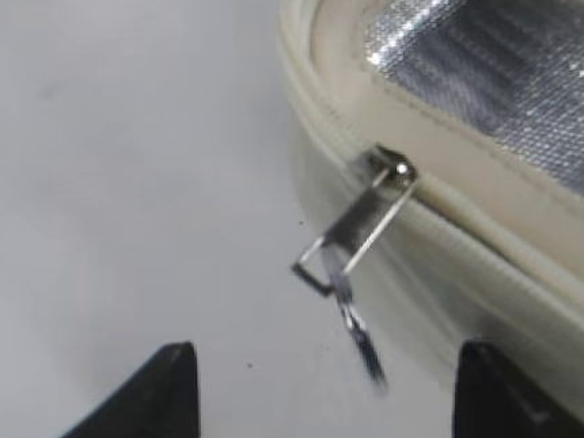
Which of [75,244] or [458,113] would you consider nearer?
[458,113]

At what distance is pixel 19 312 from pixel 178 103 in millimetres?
115

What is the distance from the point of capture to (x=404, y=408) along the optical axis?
0.237m

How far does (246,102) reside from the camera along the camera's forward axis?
0.307 metres

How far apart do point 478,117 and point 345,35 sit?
0.105ft

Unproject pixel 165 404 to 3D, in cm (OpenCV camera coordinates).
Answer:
(-1.8, 2.7, 9.8)

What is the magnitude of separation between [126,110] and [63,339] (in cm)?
11.0

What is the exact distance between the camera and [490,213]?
0.117 meters

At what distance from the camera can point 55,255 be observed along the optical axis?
29.2 cm

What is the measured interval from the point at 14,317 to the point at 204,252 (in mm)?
84

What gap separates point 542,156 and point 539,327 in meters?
0.032

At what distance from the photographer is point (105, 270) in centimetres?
28.4

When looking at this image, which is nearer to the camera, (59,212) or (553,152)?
(553,152)

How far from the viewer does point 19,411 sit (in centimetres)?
26.5

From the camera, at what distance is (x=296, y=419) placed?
243 mm

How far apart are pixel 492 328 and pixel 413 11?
6.6 cm

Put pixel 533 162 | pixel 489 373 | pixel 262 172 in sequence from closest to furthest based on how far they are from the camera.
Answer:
pixel 489 373
pixel 533 162
pixel 262 172

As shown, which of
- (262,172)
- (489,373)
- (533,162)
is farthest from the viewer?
(262,172)

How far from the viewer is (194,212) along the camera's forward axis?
0.944ft

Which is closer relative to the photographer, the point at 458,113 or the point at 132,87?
the point at 458,113

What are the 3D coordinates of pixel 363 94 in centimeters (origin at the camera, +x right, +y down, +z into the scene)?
(1.4, -2.5, 13.0)

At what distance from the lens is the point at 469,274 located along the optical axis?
117 mm

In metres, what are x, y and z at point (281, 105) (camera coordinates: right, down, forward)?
(-0.005, -0.052, 0.302)
